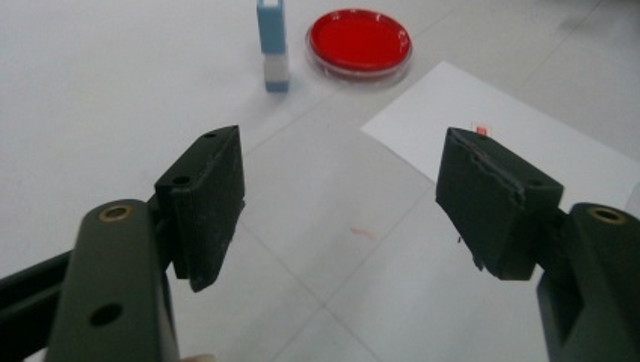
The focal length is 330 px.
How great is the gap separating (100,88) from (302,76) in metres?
0.14

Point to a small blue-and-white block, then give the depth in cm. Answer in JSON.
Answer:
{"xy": [272, 47], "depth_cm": 19.5}

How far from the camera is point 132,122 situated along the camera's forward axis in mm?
202

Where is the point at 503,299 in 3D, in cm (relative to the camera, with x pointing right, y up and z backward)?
(8.6, -5.5, -15.1)

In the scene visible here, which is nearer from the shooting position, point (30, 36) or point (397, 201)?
point (397, 201)

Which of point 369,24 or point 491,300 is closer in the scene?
point 491,300

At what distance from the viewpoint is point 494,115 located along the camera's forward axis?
0.726ft

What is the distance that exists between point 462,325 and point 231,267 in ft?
0.35

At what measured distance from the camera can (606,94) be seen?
24.2cm

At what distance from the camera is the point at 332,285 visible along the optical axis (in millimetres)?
151

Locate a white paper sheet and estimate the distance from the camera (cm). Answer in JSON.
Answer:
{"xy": [529, 142], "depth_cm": 20.9}

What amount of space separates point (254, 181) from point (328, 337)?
88 mm

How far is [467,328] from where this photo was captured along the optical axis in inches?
5.64

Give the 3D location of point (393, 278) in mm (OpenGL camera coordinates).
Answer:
(35, -46, -154)

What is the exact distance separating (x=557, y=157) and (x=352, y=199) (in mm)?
135

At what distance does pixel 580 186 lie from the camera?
0.625 feet

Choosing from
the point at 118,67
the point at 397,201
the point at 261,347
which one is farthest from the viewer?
the point at 118,67

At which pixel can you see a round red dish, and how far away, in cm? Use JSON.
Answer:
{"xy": [360, 41], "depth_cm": 24.3}

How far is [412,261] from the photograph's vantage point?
16.0 cm

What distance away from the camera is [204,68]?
0.23 m
